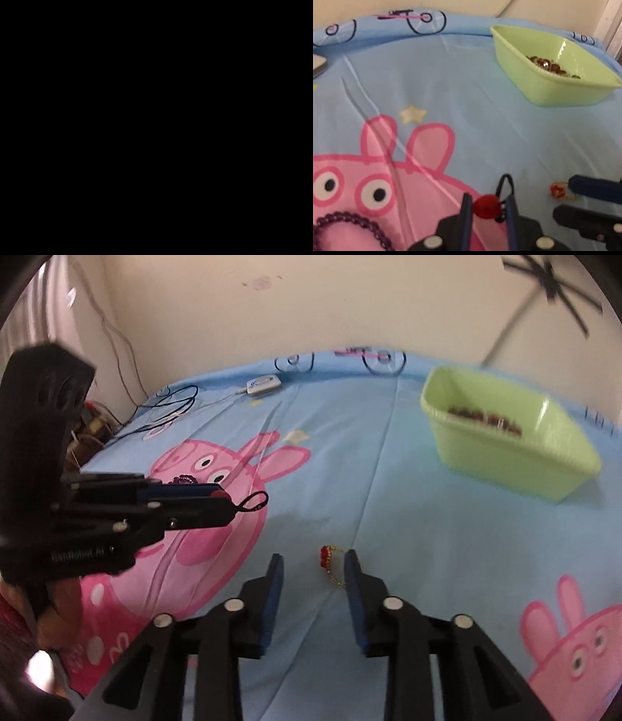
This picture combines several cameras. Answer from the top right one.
Prompt: Which is closer to the camera if you compare pixel (495, 151) and pixel (366, 89)?
Response: pixel (495, 151)

Prompt: Along the viewing direction, how far away is pixel (420, 246) in centimetres? Leave out the unit.
Response: 7.2

Prompt: Can you tell if pixel (523, 96) is closer to the camera than pixel (535, 67)?
Response: nope

Prompt: Please tell me the depth of the light blue cartoon bedsheet at pixel (450, 99) as seen from the camera. (Unit: centimetres) Leave out the unit.
Response: 23.7

Prompt: Estimate how far from the lens the pale green rectangular plastic tub at pixel (555, 78) is. (Unit: centimetres) Leave out the unit.
Response: 21.2

